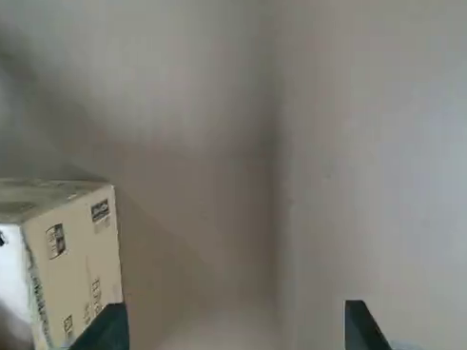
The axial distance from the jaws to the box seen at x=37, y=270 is 0.23 m.
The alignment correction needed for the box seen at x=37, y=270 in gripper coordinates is 0.24 m left and 0.08 m down.
